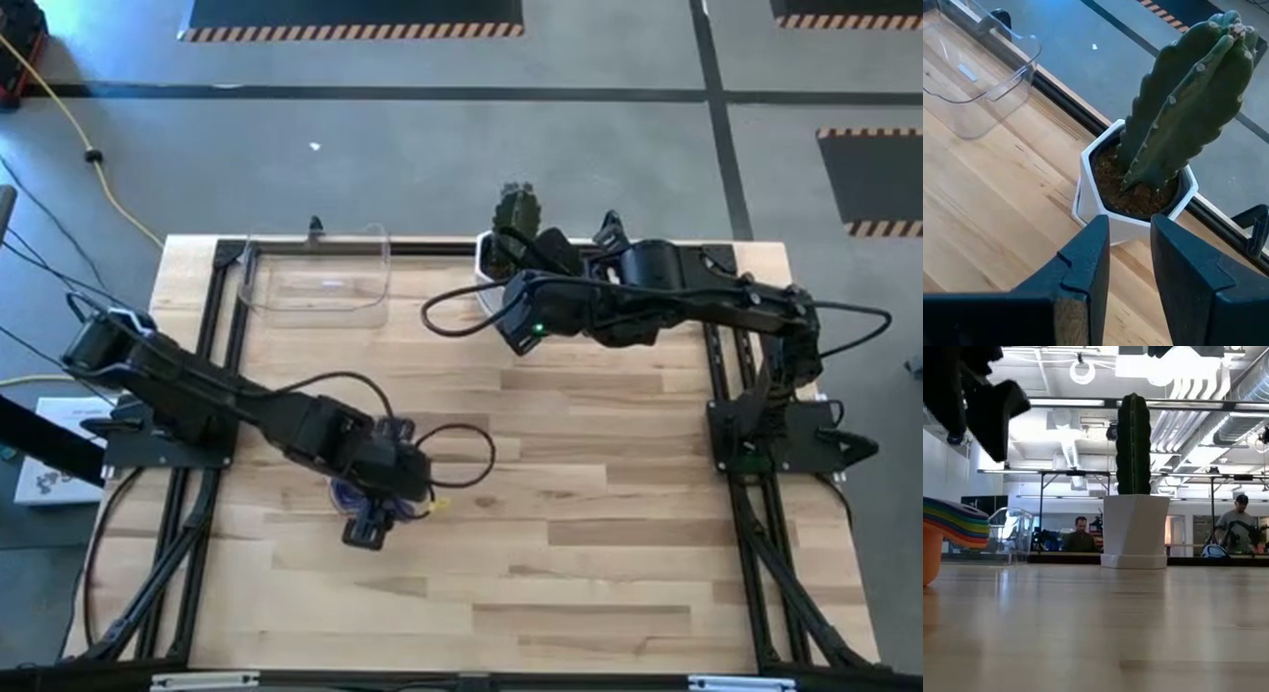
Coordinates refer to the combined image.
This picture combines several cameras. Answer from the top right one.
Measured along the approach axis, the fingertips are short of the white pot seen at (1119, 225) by 21.7 centimetres.
